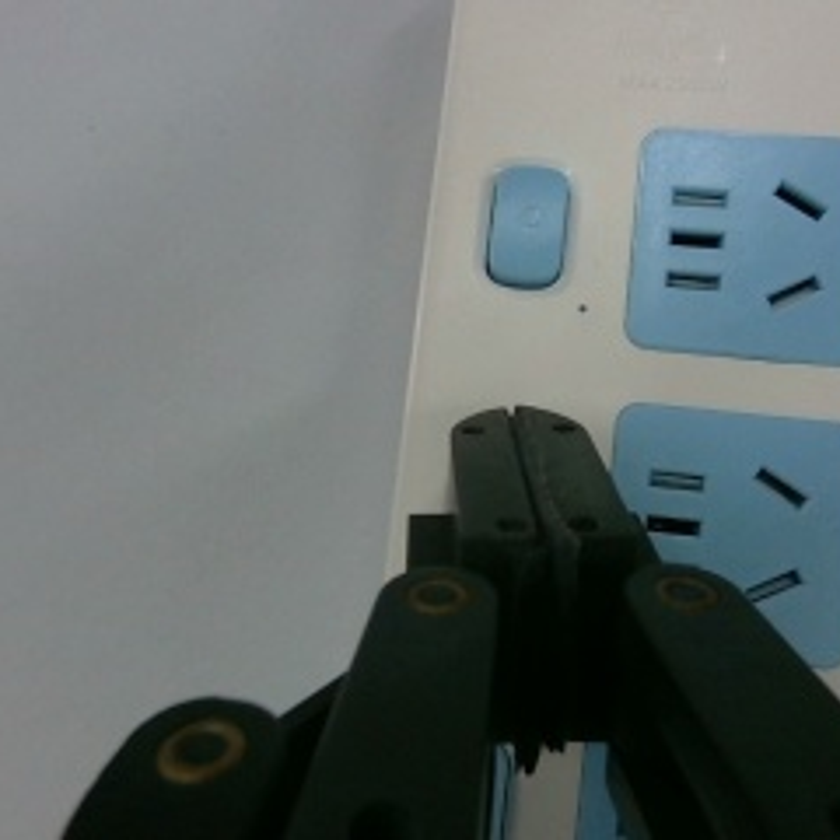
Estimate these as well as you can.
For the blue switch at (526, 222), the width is 1.1 centimetres.
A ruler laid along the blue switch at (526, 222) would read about 1.9 centimetres.
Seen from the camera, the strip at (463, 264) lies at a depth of 12.0 centimetres.
